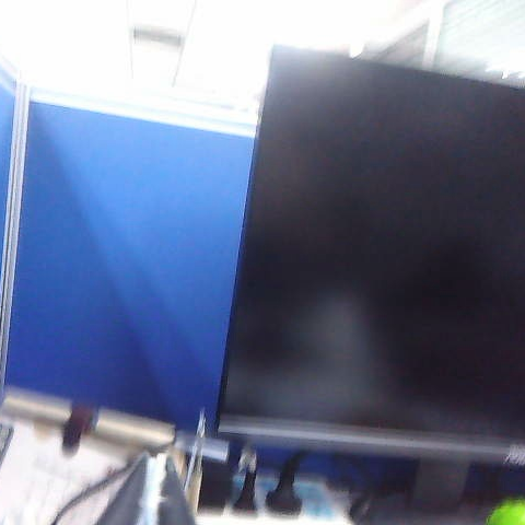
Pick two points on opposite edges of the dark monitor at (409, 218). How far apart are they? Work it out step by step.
Physical size ≈ 36.2 cm
Endpoints: (378, 451), (430, 72)
Size in pixels = √((430 - 378)² + (451 - 72)²) = 383 px
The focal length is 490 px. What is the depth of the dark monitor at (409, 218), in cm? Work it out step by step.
Depth = focal length × physical size / size in pixels = 490 × 36.2 / 383 = 46.3 cm
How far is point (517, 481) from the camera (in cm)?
70.2
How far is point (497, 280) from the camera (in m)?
0.484
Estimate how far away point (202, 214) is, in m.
0.588
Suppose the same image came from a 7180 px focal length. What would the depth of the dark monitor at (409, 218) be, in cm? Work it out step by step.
Depth = focal length × physical size / size in pixels = 7180 × 36.2 / 383 = 678.6 cm
